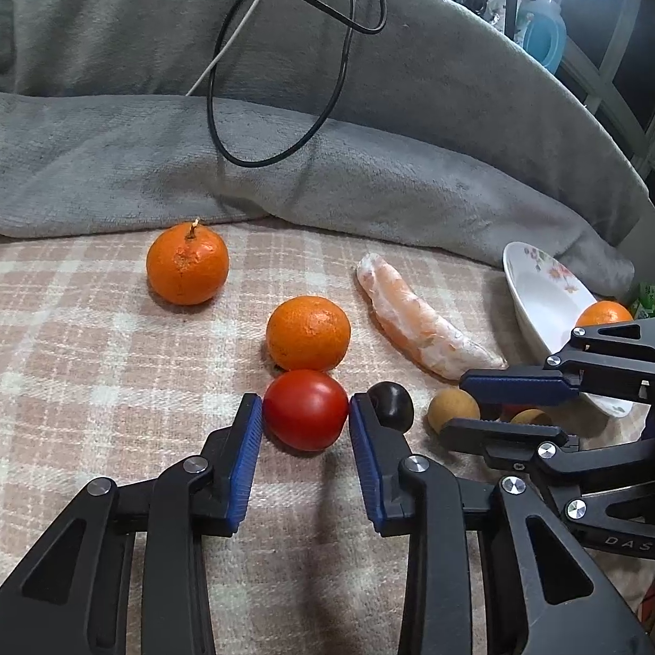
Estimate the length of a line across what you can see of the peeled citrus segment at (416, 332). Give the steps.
Physical span ~ 2.8 cm
Edges: (401, 351), (435, 310)
Span in the image = sqrt((435 - 401)**2 + (351 - 310)**2) = 53 px
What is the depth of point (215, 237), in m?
0.147
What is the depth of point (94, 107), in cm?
14.4
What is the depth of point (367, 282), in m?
0.182
